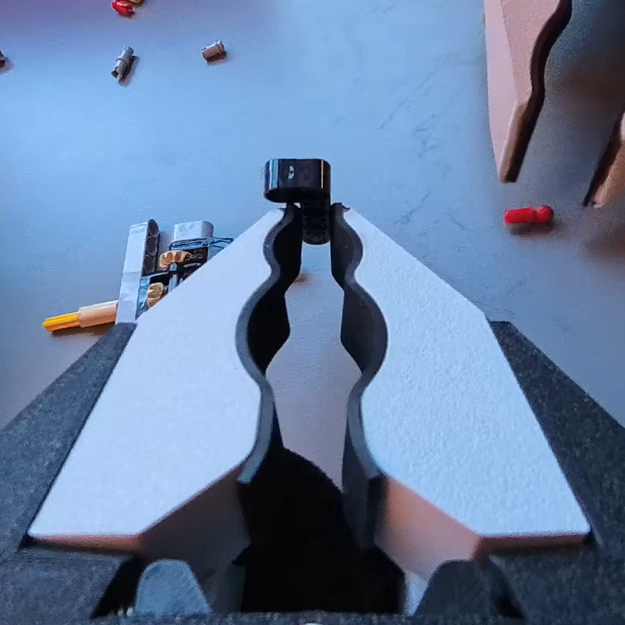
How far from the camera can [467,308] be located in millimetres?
100

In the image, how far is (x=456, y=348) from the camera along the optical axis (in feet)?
0.30

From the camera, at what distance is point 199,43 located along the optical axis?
248 mm

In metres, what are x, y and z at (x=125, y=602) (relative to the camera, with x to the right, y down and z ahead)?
(-0.020, 0.031, 0.063)

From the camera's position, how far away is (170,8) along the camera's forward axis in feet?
0.86

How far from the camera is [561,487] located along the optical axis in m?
0.07

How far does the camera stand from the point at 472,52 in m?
0.21

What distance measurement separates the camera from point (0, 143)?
0.25m

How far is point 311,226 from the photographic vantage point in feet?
0.47

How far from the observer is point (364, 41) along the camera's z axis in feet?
0.74
